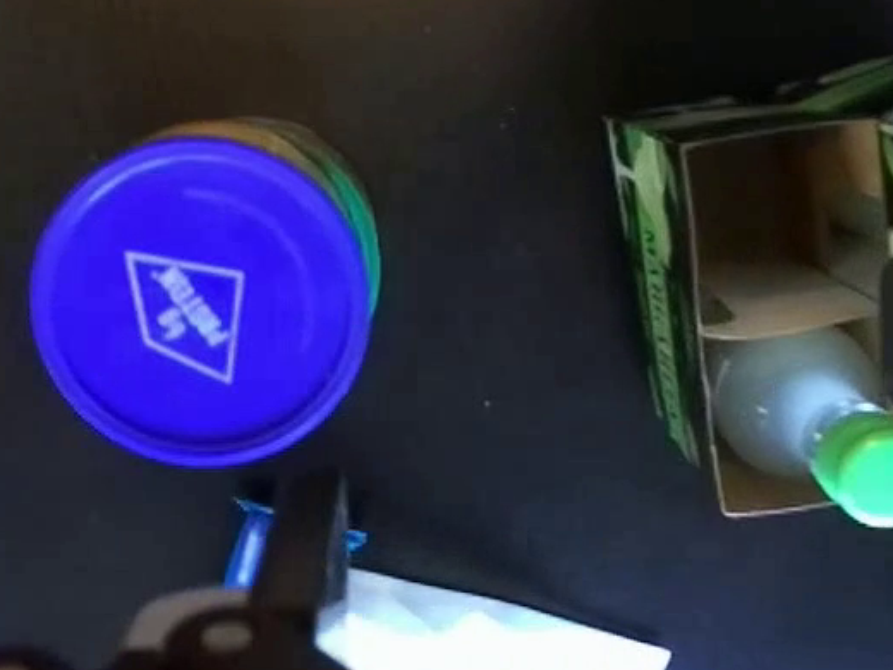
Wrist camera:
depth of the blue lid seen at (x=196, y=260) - 0.330 metres.
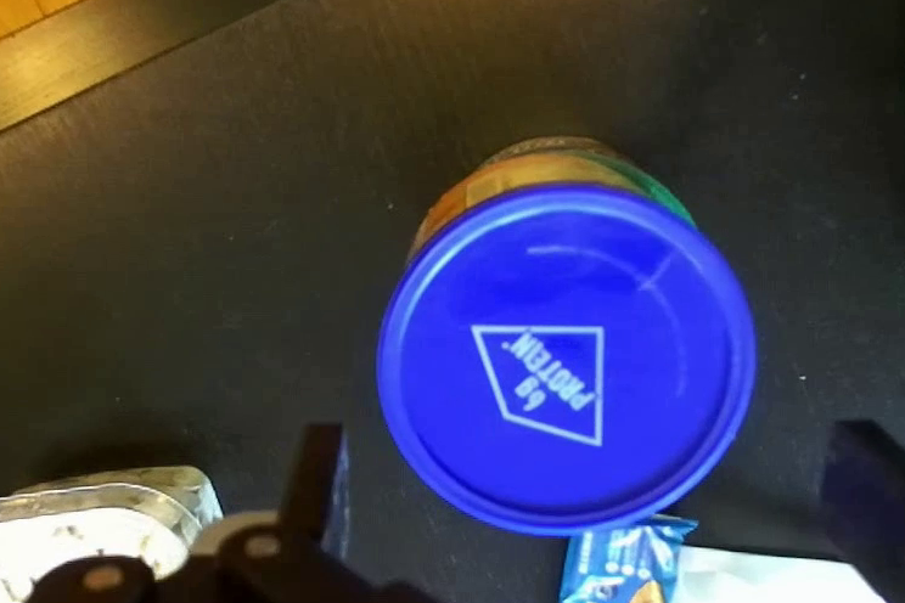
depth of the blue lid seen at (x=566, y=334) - 0.210 metres.
